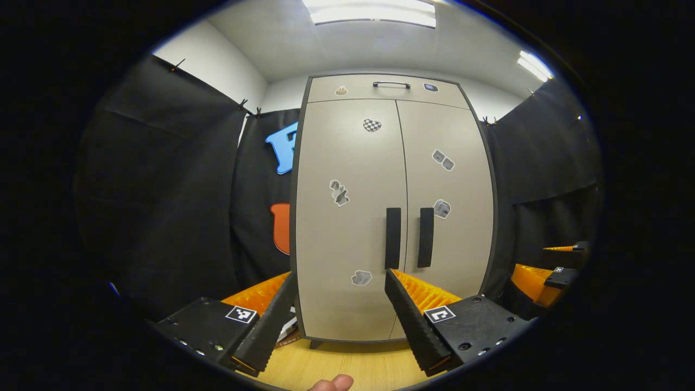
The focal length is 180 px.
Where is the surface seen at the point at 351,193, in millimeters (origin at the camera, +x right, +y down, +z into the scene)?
(11, -13, 369)

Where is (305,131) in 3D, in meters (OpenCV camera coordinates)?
(-0.100, -0.189, 0.395)

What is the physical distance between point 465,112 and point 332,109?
383 millimetres

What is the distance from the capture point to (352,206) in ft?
1.20

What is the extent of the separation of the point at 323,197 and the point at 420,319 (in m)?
0.33

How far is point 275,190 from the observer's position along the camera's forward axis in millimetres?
889

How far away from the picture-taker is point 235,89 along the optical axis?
105.9cm

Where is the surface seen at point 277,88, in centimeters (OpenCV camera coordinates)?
(-76.4, -137.7, 144.4)

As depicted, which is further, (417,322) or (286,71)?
(286,71)

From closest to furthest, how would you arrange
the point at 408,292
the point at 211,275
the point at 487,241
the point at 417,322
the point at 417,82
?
the point at 417,322
the point at 408,292
the point at 487,241
the point at 417,82
the point at 211,275

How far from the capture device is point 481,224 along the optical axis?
32.6 cm

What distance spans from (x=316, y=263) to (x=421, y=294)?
30.8 centimetres

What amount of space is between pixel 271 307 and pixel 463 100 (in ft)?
2.14

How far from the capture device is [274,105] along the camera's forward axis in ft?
4.60

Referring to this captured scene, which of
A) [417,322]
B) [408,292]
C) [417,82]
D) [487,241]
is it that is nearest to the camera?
[417,322]

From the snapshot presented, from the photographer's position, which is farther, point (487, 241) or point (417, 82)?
point (417, 82)

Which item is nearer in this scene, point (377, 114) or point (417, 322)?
point (417, 322)

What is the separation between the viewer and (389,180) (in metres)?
0.37

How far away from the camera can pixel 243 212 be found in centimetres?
81.5

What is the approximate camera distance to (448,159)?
358 mm

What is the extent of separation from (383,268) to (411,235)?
104 millimetres

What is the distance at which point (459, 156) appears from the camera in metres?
0.35

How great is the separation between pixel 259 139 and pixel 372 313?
1105 mm
